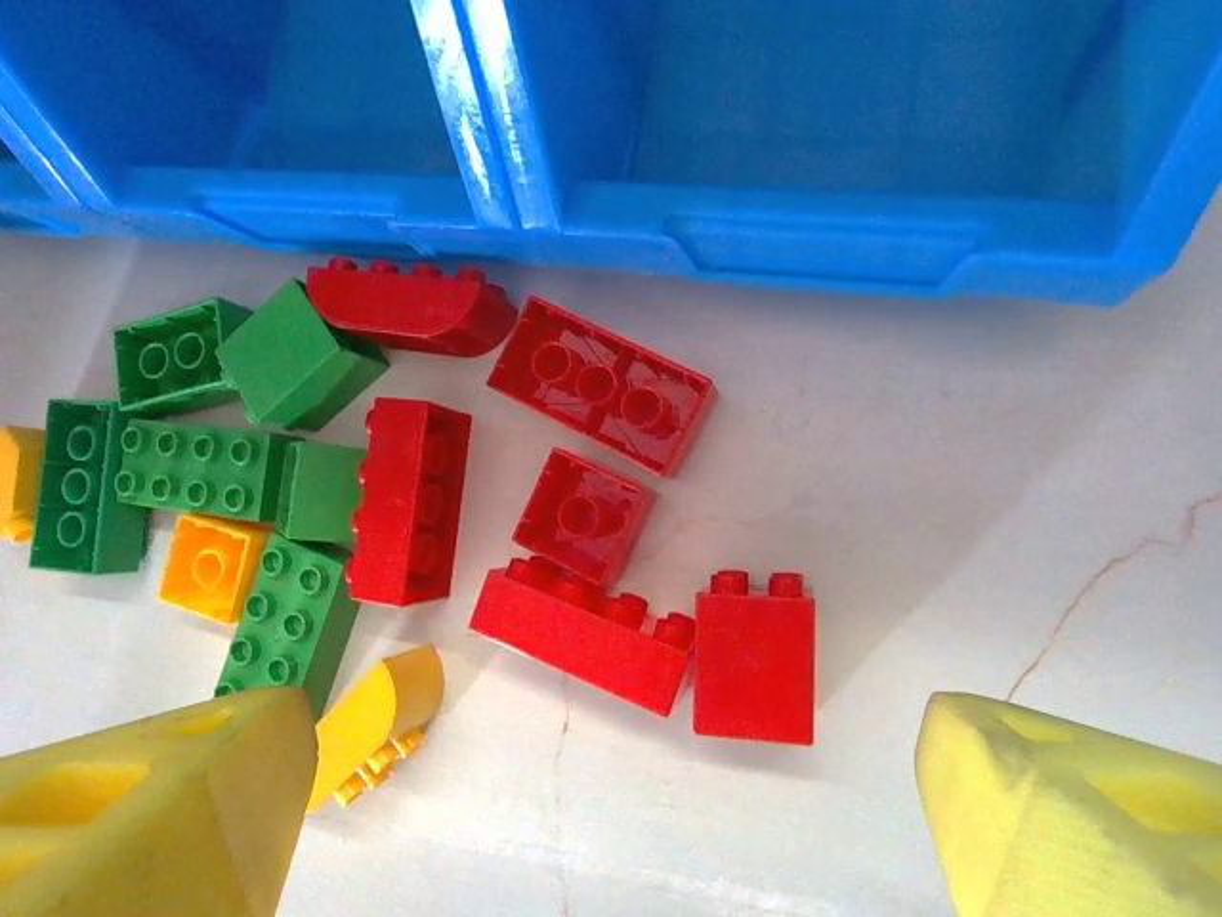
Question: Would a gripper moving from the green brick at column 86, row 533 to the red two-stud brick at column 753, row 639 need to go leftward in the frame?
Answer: No

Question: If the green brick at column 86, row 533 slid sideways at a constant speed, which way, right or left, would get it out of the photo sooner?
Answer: Left

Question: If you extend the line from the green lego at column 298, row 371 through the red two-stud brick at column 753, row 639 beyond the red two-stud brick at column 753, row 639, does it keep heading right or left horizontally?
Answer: Right

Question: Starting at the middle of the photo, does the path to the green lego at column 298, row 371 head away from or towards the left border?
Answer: Towards

